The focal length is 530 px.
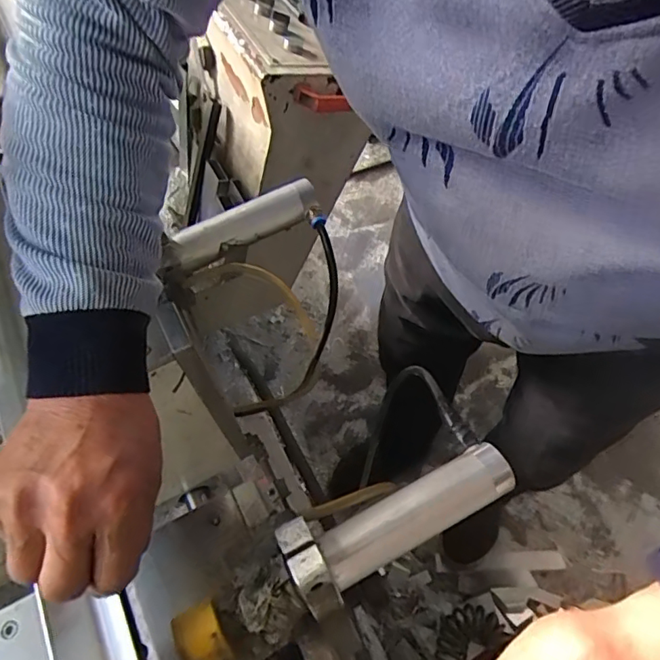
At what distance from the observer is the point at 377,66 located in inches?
10.31

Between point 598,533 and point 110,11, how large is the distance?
49.79 inches

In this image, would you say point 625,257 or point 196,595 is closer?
point 625,257

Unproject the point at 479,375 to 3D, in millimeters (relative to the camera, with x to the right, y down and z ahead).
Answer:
(376, 113, 1342)

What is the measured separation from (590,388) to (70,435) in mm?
575

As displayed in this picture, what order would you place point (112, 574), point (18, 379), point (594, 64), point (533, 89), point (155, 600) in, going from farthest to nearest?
point (18, 379) > point (155, 600) > point (112, 574) > point (533, 89) > point (594, 64)

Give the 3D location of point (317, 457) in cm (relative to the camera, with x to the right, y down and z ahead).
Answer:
(-3.0, 30.5, 127.5)

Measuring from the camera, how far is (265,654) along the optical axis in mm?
347

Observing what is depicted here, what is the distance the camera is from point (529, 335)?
1.534ft

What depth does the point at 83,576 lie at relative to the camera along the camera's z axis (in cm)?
27.3

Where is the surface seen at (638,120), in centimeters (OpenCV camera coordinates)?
(12.0, -8.1, 20.7)

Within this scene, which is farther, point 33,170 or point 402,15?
point 33,170

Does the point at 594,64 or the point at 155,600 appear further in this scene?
the point at 155,600

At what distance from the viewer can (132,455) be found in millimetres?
290

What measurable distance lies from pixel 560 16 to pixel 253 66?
2.119 feet

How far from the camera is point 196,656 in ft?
1.031

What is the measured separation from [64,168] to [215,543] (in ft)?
0.883

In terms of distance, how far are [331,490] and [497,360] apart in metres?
0.530

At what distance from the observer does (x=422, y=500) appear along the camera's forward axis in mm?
358

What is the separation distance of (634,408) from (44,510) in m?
0.604

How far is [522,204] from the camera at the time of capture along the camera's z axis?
0.306 metres

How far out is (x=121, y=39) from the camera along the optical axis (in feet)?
1.043

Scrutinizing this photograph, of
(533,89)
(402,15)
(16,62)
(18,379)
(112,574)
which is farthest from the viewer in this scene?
(18,379)
